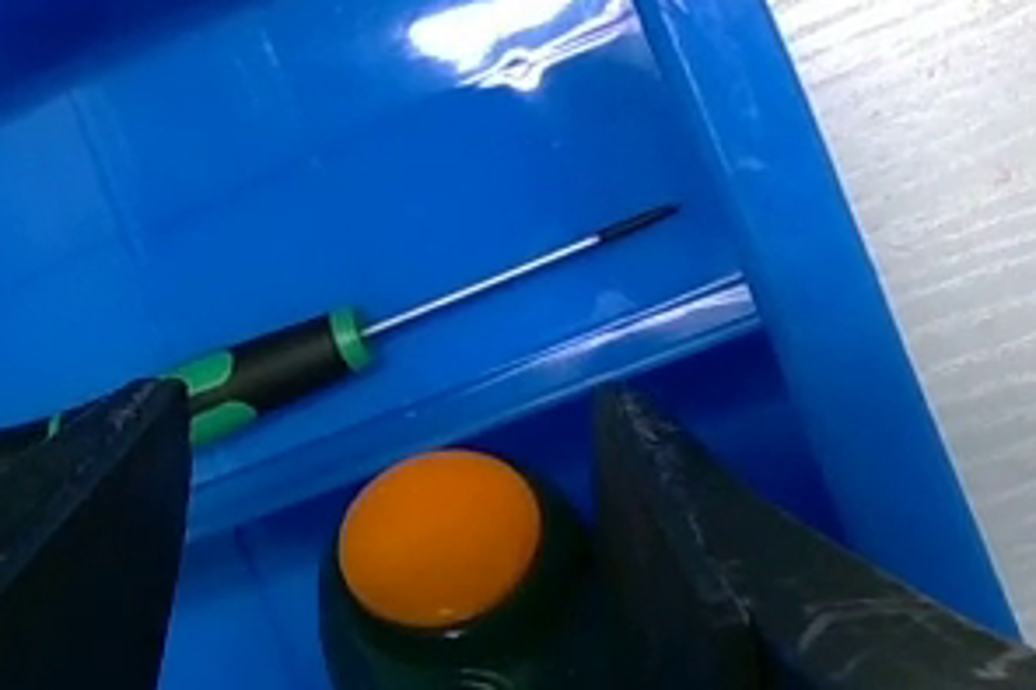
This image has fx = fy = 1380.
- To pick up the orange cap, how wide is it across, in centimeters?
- 2.3cm.
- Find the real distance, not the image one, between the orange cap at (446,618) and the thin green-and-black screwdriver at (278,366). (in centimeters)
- 6.5cm.
